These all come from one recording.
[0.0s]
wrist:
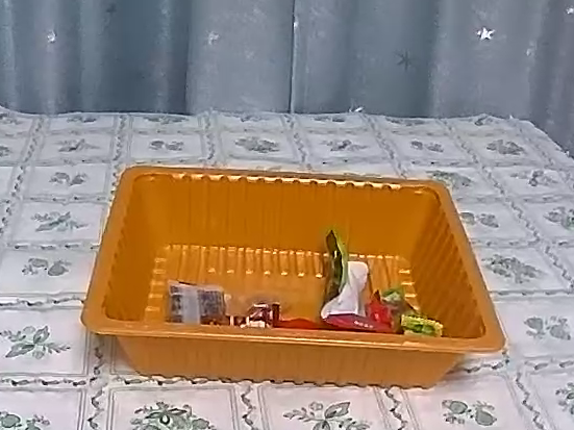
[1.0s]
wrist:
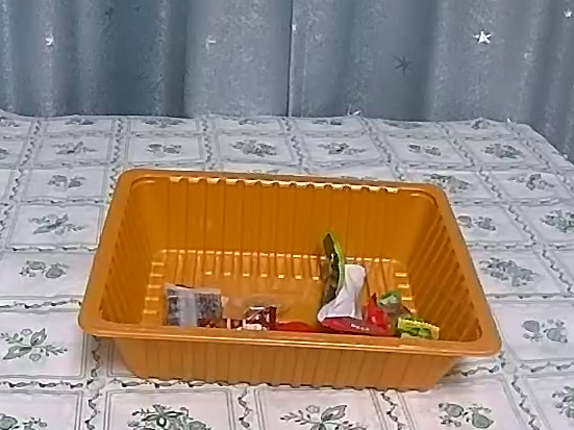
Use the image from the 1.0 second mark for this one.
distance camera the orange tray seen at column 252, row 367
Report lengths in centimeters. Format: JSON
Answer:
{"result_cm": 52.4}
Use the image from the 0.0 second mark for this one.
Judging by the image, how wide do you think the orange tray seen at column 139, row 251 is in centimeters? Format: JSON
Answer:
{"result_cm": 27.6}
